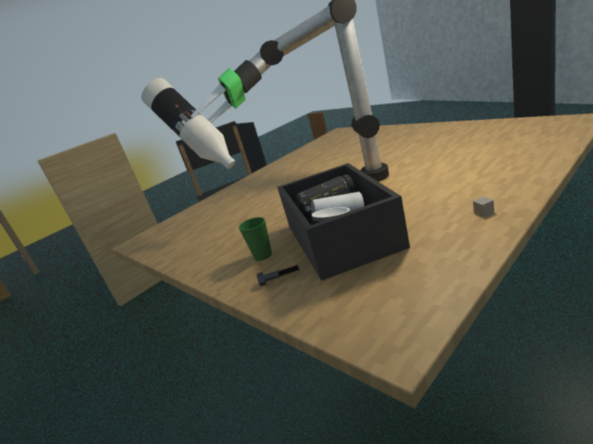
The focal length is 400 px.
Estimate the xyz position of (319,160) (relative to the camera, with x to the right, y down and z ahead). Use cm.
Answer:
(8.9, -24.0, 155.3)

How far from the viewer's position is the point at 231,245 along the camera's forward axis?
1.071 m

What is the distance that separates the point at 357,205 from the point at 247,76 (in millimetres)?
501

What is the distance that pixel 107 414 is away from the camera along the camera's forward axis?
68.64 inches

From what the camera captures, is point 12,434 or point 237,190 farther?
point 12,434

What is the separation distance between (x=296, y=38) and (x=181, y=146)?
1.671 m

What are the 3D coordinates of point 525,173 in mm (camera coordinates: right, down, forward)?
(573, -121, 989)

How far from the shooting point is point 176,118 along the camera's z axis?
1066 mm

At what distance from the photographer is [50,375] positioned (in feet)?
6.917

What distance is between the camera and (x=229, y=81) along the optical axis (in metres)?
1.051

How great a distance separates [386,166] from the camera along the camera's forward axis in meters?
1.199

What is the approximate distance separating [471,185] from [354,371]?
0.638 meters

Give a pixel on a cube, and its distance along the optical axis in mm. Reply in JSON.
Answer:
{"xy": [483, 206], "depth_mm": 850}

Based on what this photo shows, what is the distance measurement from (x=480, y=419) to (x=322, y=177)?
3.128 ft

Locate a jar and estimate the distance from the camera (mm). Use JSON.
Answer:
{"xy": [325, 192], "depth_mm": 945}

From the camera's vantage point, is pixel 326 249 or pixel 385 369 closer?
pixel 385 369

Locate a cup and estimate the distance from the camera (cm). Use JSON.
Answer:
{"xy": [256, 237], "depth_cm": 91.5}

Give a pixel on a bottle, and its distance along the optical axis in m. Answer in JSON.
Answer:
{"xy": [184, 123], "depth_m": 1.062}

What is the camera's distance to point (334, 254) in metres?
0.790

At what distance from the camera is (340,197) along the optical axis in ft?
2.961

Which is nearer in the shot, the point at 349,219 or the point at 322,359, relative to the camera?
the point at 322,359
